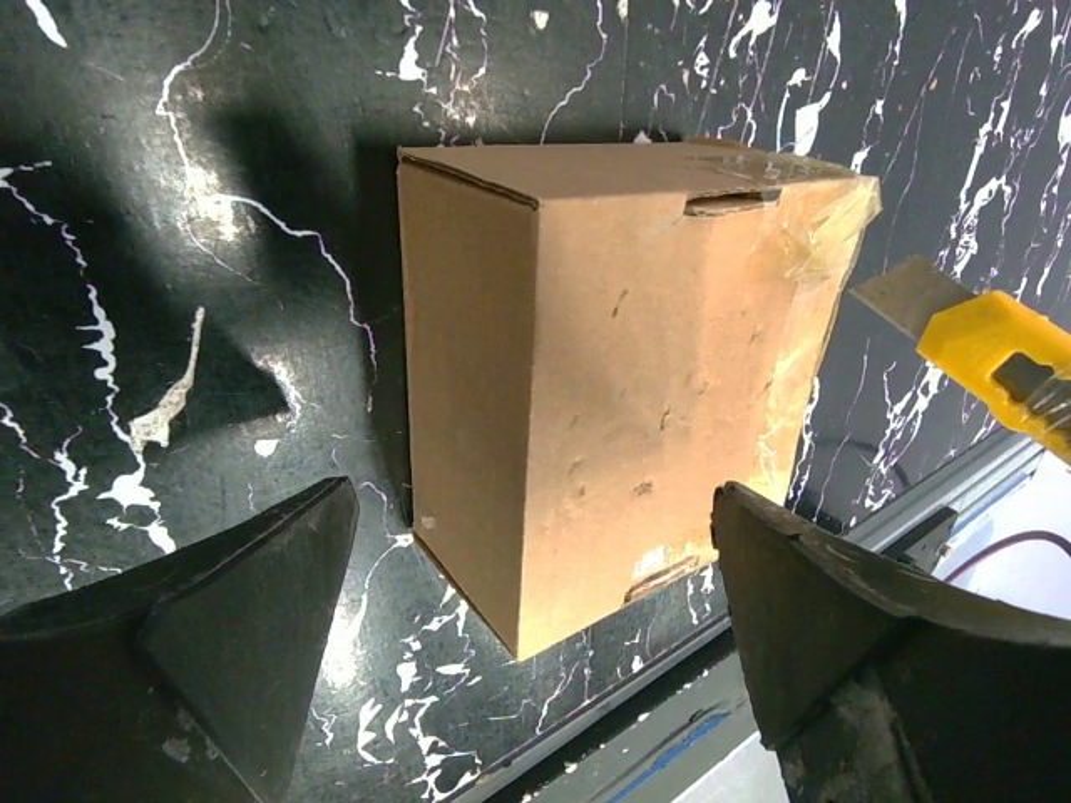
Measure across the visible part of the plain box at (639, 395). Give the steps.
Actual size ~ 11.3 cm
Opposite edges: (410, 405), (811, 388)
Size in the image = sqrt((811 - 410)**2 + (405 - 388)**2) = 401 px
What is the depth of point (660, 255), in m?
0.130
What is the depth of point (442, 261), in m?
0.143
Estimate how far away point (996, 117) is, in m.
0.311
